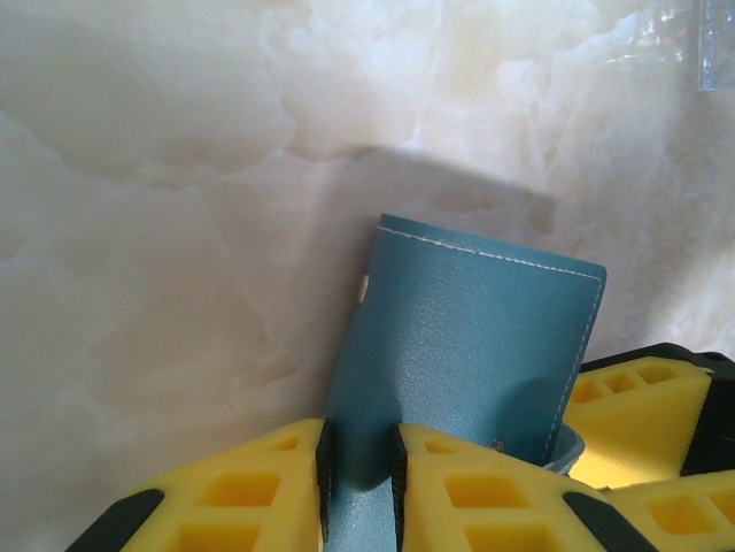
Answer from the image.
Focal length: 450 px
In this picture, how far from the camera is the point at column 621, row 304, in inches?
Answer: 6.8
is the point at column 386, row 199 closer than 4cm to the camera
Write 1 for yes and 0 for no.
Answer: 0
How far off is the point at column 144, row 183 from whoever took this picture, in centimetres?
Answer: 6.9
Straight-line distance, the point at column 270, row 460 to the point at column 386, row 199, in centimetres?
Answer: 5.5
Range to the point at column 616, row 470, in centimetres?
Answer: 14.3
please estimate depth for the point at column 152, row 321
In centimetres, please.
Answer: 7.6
